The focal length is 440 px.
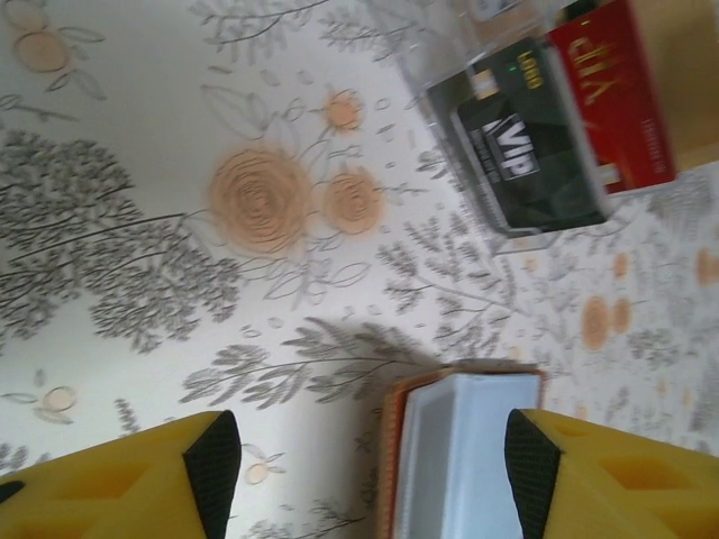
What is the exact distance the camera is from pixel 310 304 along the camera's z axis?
17.9cm

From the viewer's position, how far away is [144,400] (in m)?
0.14

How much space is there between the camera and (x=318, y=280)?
18.1 cm

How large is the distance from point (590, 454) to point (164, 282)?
0.432 ft

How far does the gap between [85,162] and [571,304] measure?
284 mm

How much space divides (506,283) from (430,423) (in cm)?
9.9

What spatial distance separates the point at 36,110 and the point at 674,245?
1.531ft

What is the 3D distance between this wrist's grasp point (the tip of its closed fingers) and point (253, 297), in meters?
0.09

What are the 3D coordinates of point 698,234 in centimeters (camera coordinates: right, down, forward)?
(33.2, -3.6, 42.9)

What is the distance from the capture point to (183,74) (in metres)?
0.15

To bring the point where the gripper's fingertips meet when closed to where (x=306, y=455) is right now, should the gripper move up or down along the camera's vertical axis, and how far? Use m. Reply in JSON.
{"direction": "down", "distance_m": 0.042}

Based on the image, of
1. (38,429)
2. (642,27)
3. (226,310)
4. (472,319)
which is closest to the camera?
(38,429)

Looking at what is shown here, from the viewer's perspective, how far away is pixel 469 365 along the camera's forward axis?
0.774 ft

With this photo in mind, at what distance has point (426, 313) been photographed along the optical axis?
217 mm

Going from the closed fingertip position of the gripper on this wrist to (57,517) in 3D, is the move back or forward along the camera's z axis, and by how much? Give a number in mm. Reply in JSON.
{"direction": "back", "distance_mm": 36}

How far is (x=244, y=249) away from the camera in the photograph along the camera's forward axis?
16.3cm

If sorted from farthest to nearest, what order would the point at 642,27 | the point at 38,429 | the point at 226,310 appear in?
1. the point at 642,27
2. the point at 226,310
3. the point at 38,429

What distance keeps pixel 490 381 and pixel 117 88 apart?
20.6cm

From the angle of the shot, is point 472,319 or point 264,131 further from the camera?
point 472,319

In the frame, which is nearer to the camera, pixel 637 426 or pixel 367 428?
pixel 367 428

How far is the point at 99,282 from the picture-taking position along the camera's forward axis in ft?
0.45

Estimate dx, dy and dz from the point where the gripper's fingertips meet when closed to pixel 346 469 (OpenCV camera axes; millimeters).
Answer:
(-9, 53, 98)

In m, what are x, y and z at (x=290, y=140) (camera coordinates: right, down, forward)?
(-0.029, -0.051, 0.173)

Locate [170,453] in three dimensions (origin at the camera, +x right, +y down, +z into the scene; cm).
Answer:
(-3.2, 3.0, 7.1)

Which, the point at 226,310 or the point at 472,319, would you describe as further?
the point at 472,319

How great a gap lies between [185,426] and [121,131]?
103mm

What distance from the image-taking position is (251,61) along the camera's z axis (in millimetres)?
163
